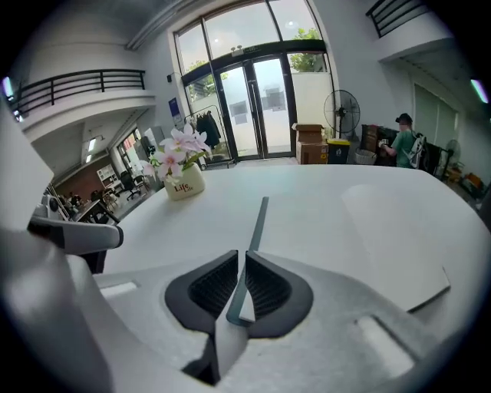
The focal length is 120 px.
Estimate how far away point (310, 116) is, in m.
2.042
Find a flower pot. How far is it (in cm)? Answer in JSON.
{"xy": [184, 184], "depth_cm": 30.6}
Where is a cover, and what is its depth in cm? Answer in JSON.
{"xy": [259, 223], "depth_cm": 19.4}
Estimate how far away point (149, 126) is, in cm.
285.3
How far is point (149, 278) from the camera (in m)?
0.123
